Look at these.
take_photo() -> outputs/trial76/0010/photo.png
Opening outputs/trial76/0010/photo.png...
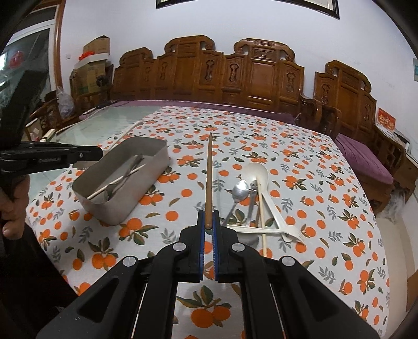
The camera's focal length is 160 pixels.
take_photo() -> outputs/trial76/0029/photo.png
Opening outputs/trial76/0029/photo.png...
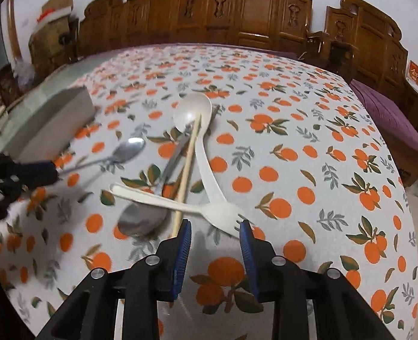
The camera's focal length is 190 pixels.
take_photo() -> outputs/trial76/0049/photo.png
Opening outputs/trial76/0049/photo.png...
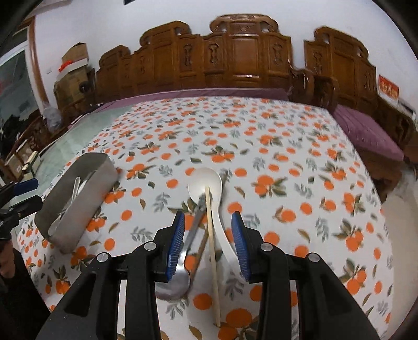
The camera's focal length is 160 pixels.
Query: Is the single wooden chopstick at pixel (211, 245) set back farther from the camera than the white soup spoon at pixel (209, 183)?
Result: No
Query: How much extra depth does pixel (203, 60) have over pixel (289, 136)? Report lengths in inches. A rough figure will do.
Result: 27 inches
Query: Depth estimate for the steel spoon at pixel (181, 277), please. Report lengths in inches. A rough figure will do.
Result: 6 inches
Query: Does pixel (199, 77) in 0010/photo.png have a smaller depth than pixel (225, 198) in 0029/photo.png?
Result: No
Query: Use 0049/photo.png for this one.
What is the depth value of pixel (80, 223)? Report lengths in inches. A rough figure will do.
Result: 8 inches
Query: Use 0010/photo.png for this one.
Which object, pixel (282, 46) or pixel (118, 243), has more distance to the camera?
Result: Pixel (282, 46)
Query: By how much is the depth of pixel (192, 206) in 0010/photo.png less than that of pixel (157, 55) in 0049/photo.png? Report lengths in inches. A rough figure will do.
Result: 32 inches
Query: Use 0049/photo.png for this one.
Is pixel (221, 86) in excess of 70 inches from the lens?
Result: No
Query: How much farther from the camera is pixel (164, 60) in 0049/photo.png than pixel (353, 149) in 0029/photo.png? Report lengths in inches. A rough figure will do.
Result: 35 inches
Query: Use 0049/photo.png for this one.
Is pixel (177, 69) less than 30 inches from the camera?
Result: No
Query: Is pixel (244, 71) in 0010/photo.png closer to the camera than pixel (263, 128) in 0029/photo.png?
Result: No
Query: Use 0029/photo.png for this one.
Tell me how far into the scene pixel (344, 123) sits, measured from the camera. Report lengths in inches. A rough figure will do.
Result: 10 inches
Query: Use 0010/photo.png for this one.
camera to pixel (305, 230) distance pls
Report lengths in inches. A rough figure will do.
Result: 9 inches
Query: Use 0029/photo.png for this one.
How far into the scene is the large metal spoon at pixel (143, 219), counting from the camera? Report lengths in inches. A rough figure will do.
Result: 5 inches
